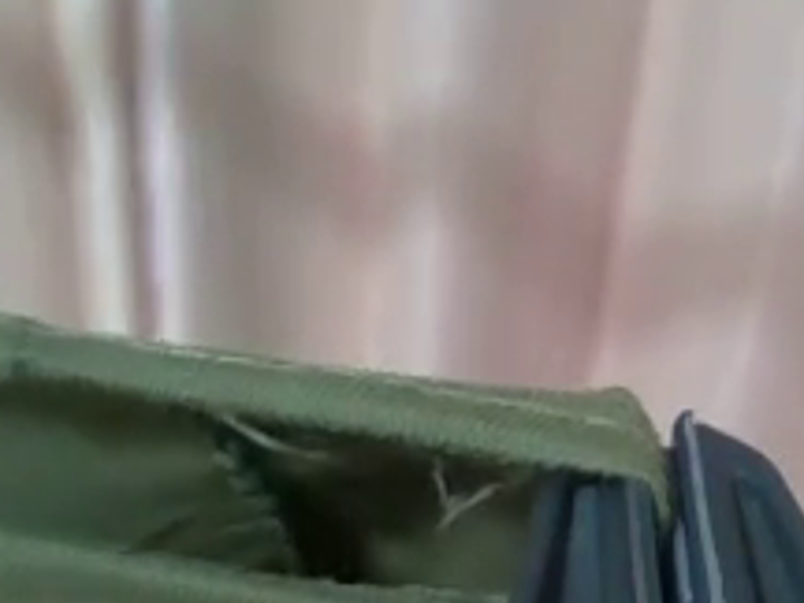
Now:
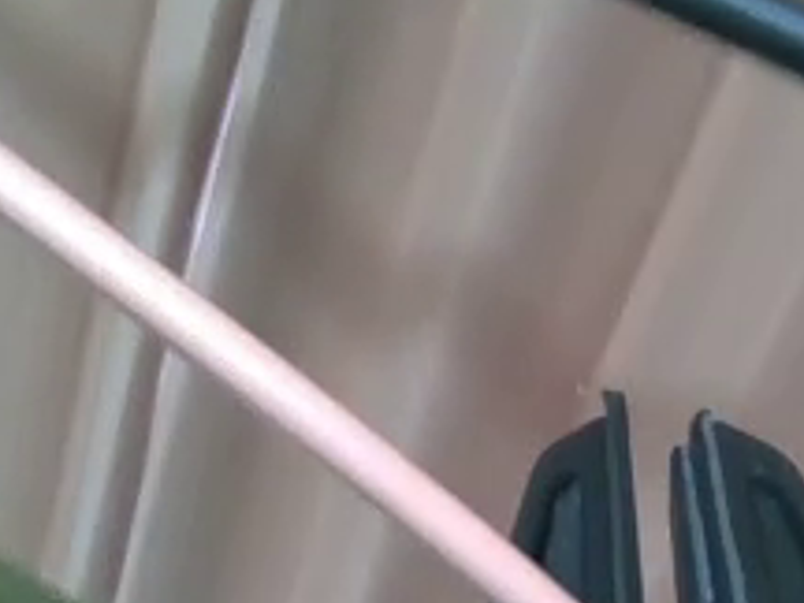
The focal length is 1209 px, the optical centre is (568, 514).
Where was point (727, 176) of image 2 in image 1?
out of view
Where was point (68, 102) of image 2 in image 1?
out of view
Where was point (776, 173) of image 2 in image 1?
out of view
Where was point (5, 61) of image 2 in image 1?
out of view
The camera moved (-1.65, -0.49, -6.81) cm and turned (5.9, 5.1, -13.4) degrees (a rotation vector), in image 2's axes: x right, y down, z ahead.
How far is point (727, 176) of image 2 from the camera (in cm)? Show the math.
Same point in image 1: out of view, so can't triangulate
Depth by eye ≈ 57.5 cm
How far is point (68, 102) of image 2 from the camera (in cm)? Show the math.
Same point in image 1: out of view, so can't triangulate
Depth by eye ≈ 68.4 cm
